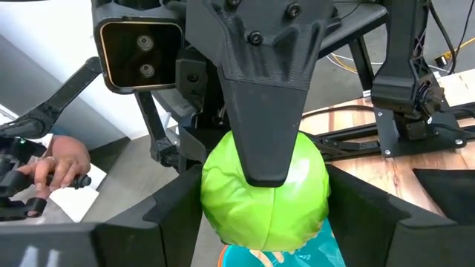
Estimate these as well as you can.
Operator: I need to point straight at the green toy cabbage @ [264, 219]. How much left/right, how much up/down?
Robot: left 0.1 inches; down 0.0 inches
